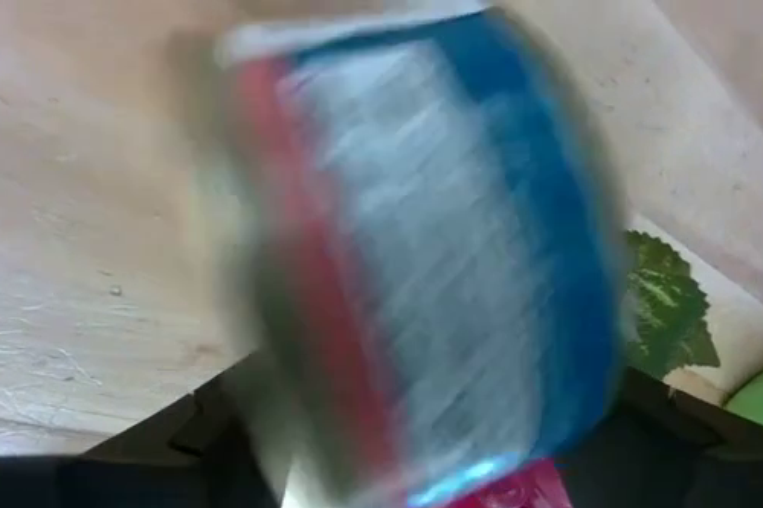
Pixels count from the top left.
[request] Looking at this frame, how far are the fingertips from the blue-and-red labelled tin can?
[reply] around 4.3 centimeters
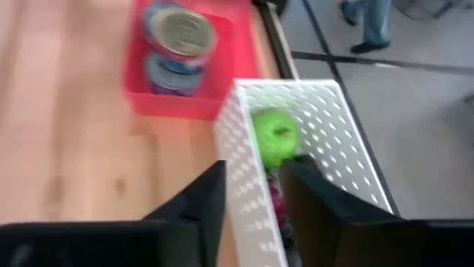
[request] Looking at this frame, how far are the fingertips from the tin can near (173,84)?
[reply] around 27.1 centimeters
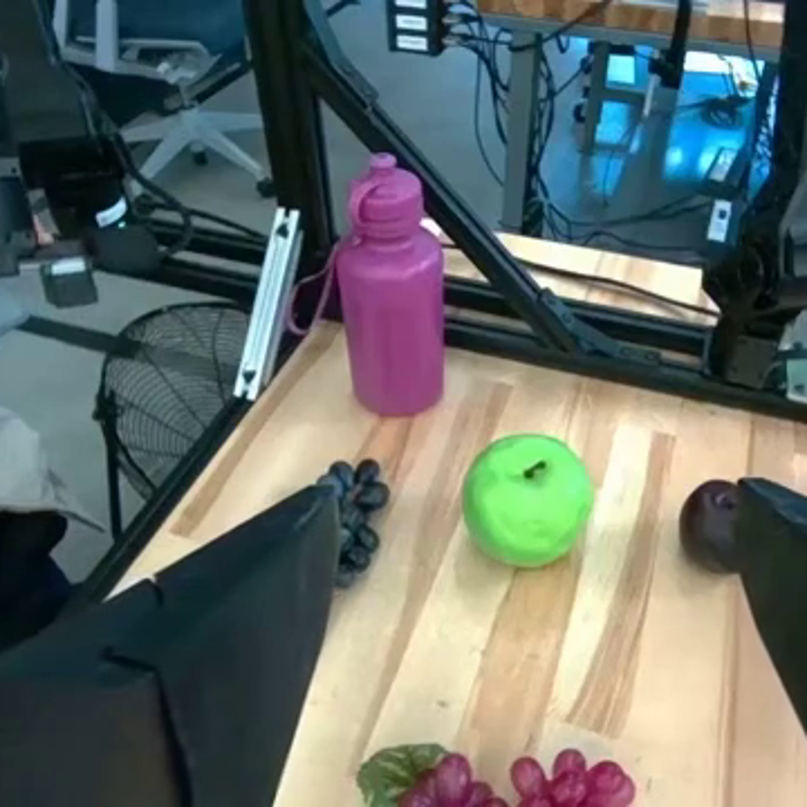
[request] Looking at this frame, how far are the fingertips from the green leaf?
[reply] around 28.4 centimeters
